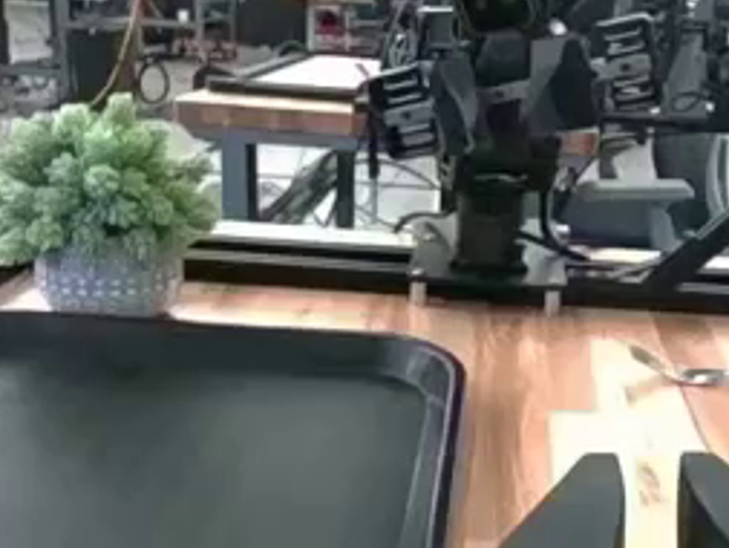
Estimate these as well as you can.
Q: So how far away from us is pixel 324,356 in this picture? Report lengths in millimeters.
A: 604mm.
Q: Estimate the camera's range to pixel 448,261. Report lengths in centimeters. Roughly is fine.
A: 77cm.
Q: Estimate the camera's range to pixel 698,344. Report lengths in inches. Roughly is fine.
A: 26in.
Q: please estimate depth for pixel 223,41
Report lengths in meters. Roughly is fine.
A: 4.89m.
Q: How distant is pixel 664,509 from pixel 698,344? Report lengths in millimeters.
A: 246mm.
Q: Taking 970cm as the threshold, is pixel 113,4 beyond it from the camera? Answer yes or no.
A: No.
